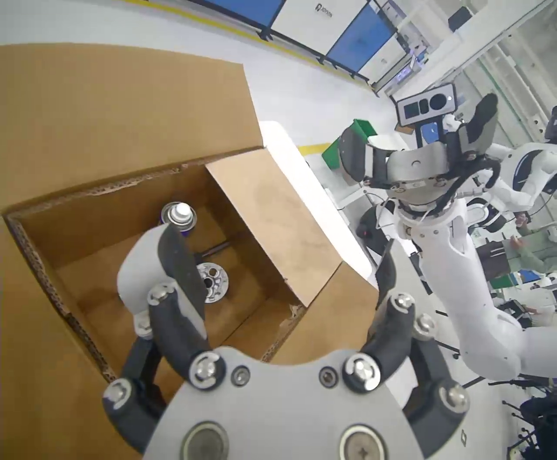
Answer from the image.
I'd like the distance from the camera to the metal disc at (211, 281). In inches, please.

The metal disc at (211, 281) has a depth from the camera of 12.1 in.

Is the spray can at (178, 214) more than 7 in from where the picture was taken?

yes

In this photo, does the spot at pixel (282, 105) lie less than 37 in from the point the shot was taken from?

no

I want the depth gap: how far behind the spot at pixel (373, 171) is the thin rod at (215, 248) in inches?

In this image, the thin rod at (215, 248) is behind the spot at pixel (373, 171) by roughly 5.7 in.

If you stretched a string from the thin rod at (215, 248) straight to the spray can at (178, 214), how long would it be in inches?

The segment joining the thin rod at (215, 248) and the spray can at (178, 214) has a length of 5.0 in.

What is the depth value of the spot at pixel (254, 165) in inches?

The depth at the spot at pixel (254, 165) is 12.4 in.

